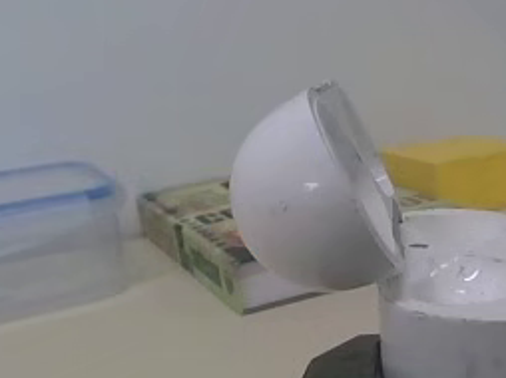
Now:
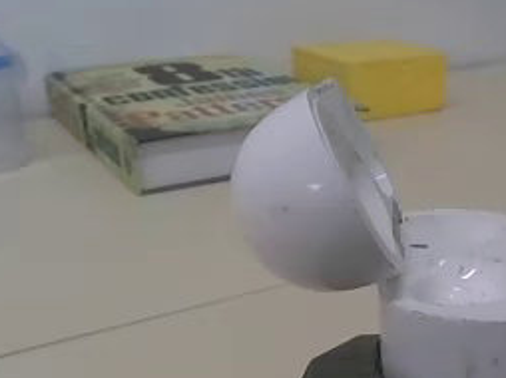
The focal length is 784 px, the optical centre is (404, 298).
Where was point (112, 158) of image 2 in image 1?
[212, 278]
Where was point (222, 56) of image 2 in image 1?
hidden
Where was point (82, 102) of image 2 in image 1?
[177, 222]
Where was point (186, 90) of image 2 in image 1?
hidden
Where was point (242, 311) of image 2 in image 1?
out of view
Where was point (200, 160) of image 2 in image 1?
hidden
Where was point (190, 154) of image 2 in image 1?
hidden
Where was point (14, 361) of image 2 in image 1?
out of view
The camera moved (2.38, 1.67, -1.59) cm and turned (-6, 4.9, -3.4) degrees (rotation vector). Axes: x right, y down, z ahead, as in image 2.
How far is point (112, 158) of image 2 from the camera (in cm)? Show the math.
Same point in image 1: (212, 278)
Lens distortion: small
Without the rotation = (212, 278) rotated by (6, -4.9, 3.4) degrees = (141, 180)
Disparity in x = 141 - 112 = 29 px
Pixels from centre = 141 - 404 = -263 px
Depth = (focal length · move right - pixels from centre · move ahead) / disparity = (784 · 2.38 - (-263) · (-1.59)) / 29 = (1865.92 - 418.17) / 29 = 1447.75 / 29 = 49.9 cm
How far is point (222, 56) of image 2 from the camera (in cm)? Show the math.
Same point in image 1: hidden, so can't triangulate
Depth by eye ≈ 68.7 cm
